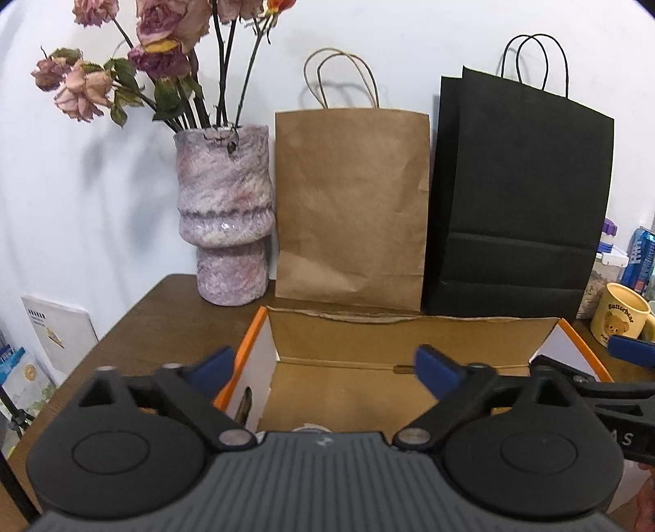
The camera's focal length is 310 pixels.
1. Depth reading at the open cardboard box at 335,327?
290 millimetres
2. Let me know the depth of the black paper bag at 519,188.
303 millimetres
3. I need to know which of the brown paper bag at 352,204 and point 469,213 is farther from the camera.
the brown paper bag at 352,204
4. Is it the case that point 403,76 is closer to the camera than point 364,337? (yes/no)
no
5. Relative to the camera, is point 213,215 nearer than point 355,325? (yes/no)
no
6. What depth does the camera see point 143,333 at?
344 millimetres
